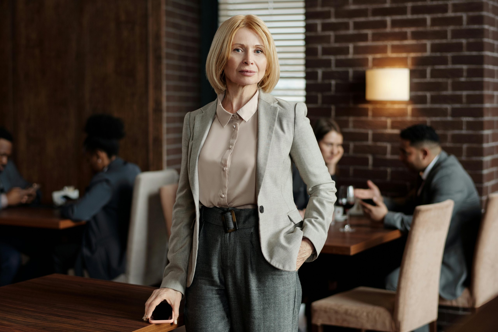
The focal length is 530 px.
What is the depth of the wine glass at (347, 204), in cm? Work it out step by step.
Endpoints: (346, 185), (346, 232)
True size ≈ 26.0 cm
Size in pixels = 232 - 185 = 47 px
Depth = focal length × true size / size in pixels = 530 × 26.0 / 47 = 293.2 cm
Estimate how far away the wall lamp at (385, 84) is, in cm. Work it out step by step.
Endpoints: (366, 84), (409, 84)
True size ≈ 28.8 cm
Size in pixels = 409 - 366 = 43 px
Depth = focal length × true size / size in pixels = 530 × 28.8 / 43 = 355.0 cm
